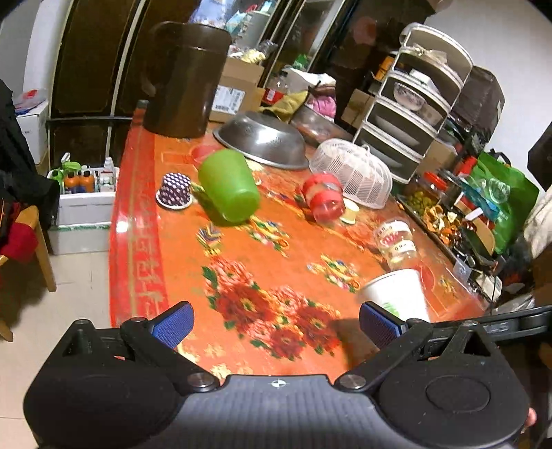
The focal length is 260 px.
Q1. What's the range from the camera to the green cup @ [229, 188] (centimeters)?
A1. Depth: 30 centimeters.

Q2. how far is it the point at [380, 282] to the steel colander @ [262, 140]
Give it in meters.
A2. ~0.43 meters

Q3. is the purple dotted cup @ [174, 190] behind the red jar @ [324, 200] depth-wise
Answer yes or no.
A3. no

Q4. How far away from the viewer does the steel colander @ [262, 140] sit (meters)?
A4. That's 0.53 meters.

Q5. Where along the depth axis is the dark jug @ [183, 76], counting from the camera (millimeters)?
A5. It's about 410 millimeters away.

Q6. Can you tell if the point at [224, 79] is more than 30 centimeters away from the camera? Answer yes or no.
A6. yes

